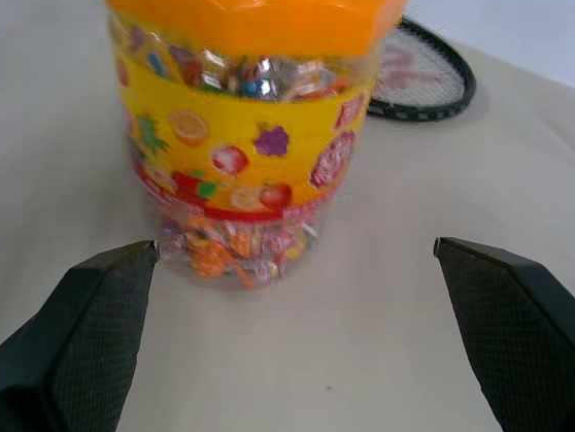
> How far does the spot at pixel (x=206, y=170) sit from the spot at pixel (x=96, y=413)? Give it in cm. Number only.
14.6
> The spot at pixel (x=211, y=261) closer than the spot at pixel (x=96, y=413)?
No.
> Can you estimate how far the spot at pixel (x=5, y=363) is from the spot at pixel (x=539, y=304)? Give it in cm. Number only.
8.3
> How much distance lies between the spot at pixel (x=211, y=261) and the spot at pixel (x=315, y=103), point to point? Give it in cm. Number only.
13.4
